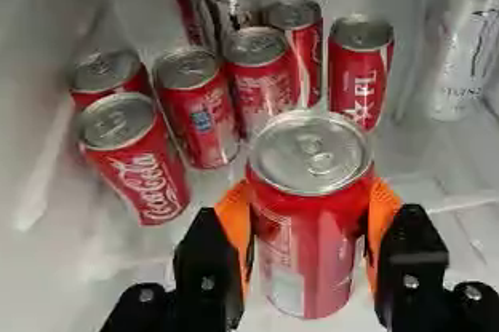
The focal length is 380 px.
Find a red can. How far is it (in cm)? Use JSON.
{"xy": [122, 130], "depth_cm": 25.7}
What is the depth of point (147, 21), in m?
0.444
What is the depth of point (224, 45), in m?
0.320
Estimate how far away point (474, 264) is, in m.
0.467
